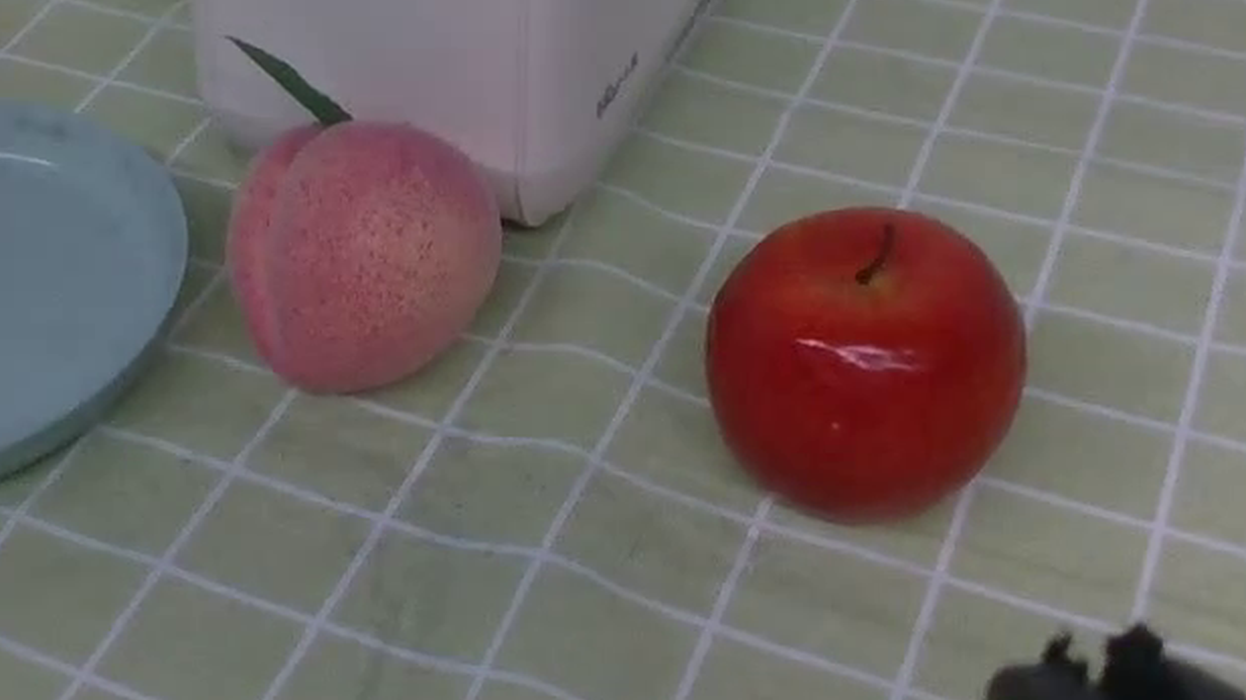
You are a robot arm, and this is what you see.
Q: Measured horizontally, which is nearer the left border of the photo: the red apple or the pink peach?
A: the pink peach
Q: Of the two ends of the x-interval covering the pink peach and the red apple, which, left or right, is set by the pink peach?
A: left
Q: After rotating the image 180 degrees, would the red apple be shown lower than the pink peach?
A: no
